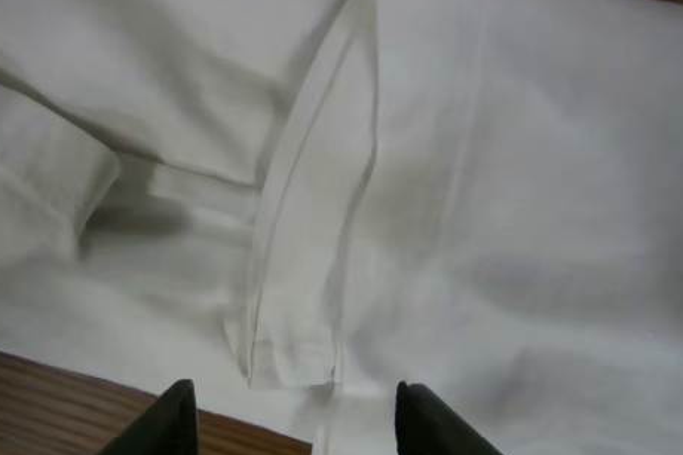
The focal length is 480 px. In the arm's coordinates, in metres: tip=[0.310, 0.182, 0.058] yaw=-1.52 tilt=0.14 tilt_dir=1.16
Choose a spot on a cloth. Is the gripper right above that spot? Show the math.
Cloth: at (487, 234)
Spot straight below the gripper: (334, 262)
Gap right in the picture ≈ 0.047 m
Gap up in the picture ≈ 0.013 m
Picture right, in the arm's axes = (cos(yaw), sin(yaw)) = (cos(-1.52), sin(-1.52)) = (0.051, -0.999)
Picture up, in the arm's axes = (-sin(yaw), cos(yaw)) = (0.999, 0.051)
Move = gap right × picture right + gap up × picture up = 0.047 × (0.051, -0.999) + 0.013 × (0.999, 0.051) = (0.015, -0.046) m
Goal = tip + move = (0.310, 0.182) + (0.015, -0.046) = (0.325, 0.136) m
Distance to move = √(0.015² + (-0.046)²) = 0.048 m
Lined up (within 0.02 m)? 0.048 ≥ 0.02, so no
